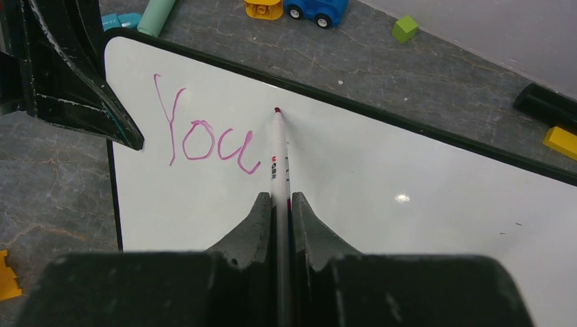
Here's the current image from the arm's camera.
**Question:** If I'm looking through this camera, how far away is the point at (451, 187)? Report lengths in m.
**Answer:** 0.176 metres, roughly.

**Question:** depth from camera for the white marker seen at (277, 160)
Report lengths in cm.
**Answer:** Depth: 15.8 centimetres.

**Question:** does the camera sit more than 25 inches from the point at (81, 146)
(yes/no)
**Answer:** No

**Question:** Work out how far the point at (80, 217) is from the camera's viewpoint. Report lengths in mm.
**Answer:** Roughly 400 millimetres.

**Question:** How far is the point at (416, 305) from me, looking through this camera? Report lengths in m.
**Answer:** About 0.031 metres.

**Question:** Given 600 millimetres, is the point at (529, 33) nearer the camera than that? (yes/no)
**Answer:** Yes

